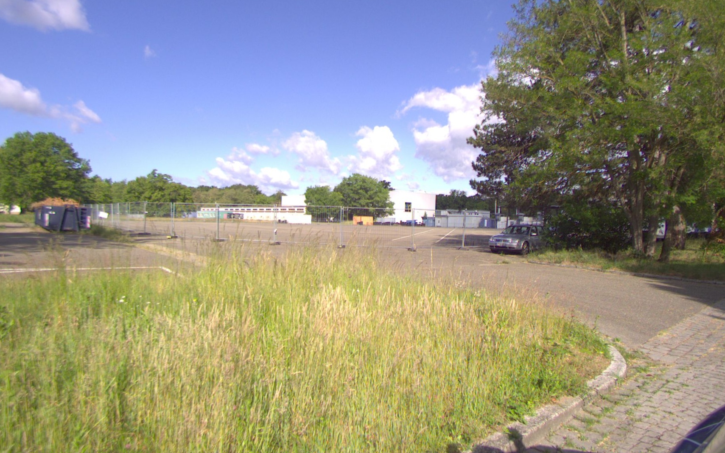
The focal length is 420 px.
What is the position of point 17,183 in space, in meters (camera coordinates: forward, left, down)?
(58.87, 48.68, -5.83)

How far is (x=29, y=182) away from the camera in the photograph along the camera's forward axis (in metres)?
59.7

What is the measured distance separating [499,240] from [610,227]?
487 centimetres

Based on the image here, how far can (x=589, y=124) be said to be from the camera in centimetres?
1486

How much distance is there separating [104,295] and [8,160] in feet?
242

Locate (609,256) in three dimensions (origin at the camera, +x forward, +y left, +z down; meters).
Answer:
(16.17, -9.45, 1.12)

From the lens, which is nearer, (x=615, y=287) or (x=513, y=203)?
(x=615, y=287)

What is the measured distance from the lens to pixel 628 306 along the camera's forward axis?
788 cm

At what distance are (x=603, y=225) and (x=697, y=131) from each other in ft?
21.0

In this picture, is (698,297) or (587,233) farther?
(587,233)

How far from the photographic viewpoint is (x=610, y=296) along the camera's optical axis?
8.89m

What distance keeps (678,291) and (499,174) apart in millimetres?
15387

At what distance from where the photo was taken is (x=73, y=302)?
410cm

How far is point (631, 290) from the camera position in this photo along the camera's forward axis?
9651 mm

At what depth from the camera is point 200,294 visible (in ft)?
16.0

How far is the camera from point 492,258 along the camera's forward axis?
17461 millimetres

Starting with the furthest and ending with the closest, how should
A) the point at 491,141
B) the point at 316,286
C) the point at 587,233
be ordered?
the point at 491,141, the point at 587,233, the point at 316,286

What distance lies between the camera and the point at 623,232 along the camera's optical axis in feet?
58.3

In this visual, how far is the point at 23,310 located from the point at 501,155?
75.3 ft

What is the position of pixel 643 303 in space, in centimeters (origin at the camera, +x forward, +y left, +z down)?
(827, -548, 145)

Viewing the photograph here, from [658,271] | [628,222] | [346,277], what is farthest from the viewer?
[628,222]

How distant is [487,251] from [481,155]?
6518mm

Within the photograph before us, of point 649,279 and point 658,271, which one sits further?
point 658,271
